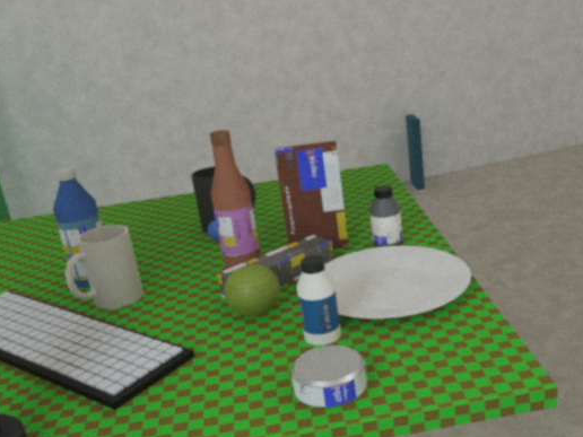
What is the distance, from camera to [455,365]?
84.2 centimetres

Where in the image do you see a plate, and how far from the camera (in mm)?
[397, 280], 1068 mm

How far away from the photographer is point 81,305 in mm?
1153

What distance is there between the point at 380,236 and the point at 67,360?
51.1 centimetres

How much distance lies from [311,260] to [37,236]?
789mm

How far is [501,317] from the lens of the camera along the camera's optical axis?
3.051 feet

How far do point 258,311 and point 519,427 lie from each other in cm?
139.2

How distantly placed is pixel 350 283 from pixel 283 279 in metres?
0.107

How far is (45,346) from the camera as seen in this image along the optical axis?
1.003 metres

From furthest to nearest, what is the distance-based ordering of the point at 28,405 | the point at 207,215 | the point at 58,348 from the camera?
the point at 207,215, the point at 58,348, the point at 28,405

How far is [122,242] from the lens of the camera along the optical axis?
110.7 cm

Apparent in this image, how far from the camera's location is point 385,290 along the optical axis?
104.2cm

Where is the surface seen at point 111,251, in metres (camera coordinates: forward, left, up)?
(1.097, 0.267, -0.049)

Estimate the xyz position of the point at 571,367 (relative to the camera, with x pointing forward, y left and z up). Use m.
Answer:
(2.334, -0.928, -0.494)

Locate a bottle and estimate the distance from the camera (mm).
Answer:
[318, 302], 911 mm

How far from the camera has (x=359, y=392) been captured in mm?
805

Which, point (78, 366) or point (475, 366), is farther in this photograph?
point (78, 366)

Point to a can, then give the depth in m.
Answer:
[329, 376], 0.796 m

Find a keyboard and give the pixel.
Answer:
[79,350]

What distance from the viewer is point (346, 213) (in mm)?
1377

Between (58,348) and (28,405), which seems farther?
(58,348)
